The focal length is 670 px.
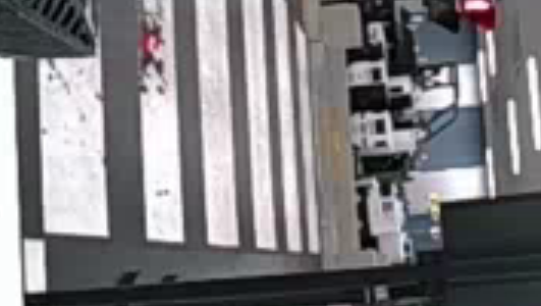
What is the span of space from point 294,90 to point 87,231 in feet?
13.111

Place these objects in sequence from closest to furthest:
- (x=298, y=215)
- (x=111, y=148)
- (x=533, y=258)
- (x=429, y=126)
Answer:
1. (x=533, y=258)
2. (x=111, y=148)
3. (x=298, y=215)
4. (x=429, y=126)

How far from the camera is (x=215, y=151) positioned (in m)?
3.700

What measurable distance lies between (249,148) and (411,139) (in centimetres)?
413.5

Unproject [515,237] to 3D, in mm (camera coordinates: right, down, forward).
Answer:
(602, 206, 1575)

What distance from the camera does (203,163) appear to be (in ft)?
11.465

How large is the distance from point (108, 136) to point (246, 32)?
7.459 ft

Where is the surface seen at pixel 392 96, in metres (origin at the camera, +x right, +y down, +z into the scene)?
(1.515, -0.685, 8.188)

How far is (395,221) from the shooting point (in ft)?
26.078

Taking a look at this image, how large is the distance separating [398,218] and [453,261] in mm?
6505

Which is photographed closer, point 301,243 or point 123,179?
point 123,179

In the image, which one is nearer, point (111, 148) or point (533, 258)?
point (533, 258)

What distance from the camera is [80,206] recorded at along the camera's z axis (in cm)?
226.0

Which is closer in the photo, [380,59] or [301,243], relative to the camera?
[301,243]

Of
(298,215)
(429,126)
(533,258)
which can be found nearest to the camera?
(533,258)

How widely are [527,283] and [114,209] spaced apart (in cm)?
151.9

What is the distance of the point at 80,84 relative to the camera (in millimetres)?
2353

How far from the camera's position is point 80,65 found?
93.27 inches

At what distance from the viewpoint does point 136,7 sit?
2892mm

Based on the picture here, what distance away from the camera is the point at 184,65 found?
338.6 centimetres

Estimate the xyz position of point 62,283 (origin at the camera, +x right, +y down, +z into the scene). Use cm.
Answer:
(-64.2, 40.8, 209.2)

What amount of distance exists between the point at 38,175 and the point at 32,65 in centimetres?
33.0

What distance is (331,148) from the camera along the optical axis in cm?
704.7
